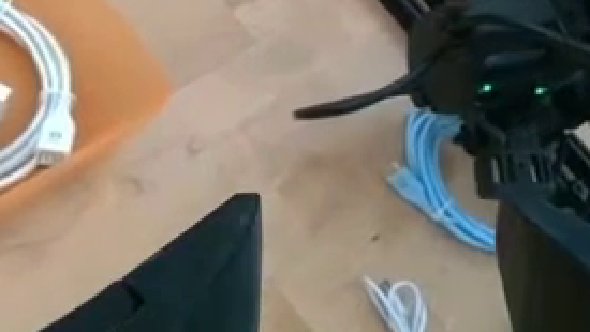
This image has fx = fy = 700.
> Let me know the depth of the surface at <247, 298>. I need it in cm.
9.4
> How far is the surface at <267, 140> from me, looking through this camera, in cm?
52.3
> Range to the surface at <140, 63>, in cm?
42.8
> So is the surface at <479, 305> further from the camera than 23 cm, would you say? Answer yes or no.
Yes
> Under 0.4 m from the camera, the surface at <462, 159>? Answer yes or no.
No
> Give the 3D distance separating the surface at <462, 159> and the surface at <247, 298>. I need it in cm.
54.4
